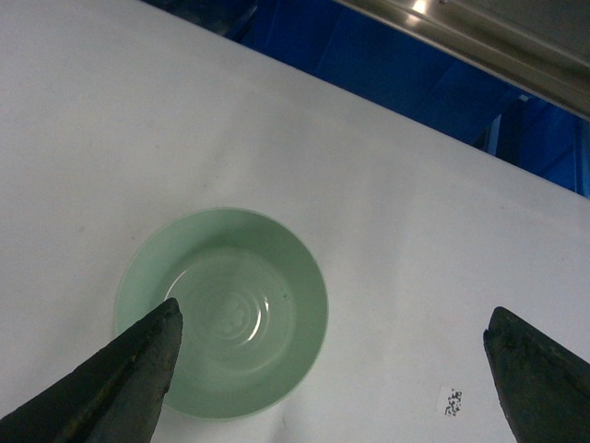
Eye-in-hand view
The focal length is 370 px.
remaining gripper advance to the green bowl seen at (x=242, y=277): 0.13 metres
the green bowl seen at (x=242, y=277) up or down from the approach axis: down
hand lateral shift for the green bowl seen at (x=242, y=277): 0.05 metres left
